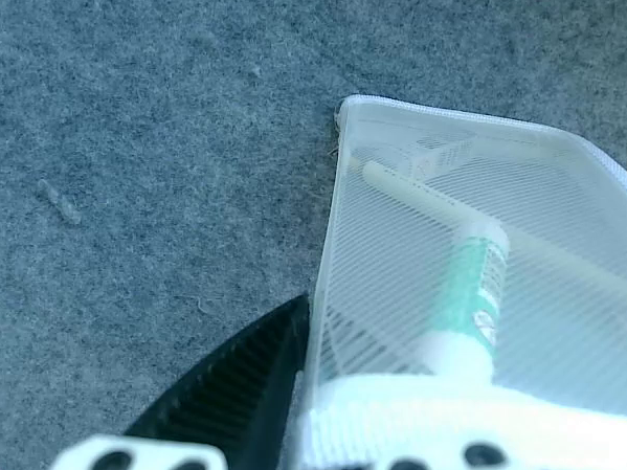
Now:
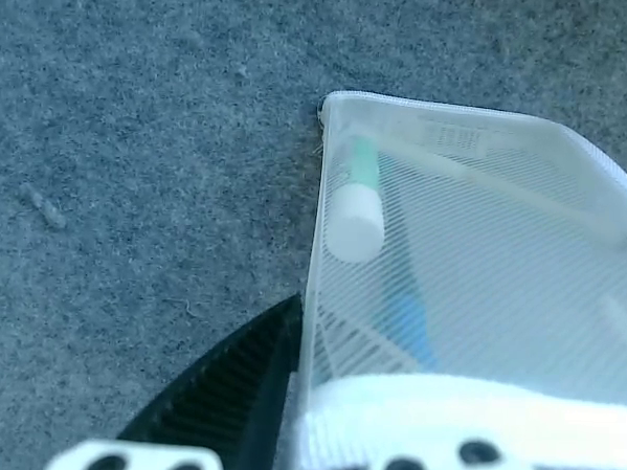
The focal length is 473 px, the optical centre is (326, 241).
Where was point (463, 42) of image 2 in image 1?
[476, 43]
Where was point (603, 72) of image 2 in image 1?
[618, 73]
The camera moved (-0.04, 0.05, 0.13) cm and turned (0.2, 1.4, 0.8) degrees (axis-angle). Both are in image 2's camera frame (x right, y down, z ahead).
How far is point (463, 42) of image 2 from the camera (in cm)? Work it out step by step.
Same point in image 1: (476, 43)
Lens distortion: small
Corrected for the turn = (476, 43) rotated by (-0.2, -1.4, -0.8) degrees = (460, 44)
Shift in x = 460 − 463 = -3 px, too small to triangulate
Estimated depth ≈ 23.8 cm
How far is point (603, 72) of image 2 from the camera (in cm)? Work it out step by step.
Same point in image 1: (618, 73)
Lens distortion: small
Corrected for the turn = (618, 73) rotated by (-0.2, -1.4, -0.8) degrees = (600, 73)
Shift in x = 600 − 603 = -3 px, too small to triangulate
Estimated depth ≈ 24.4 cm
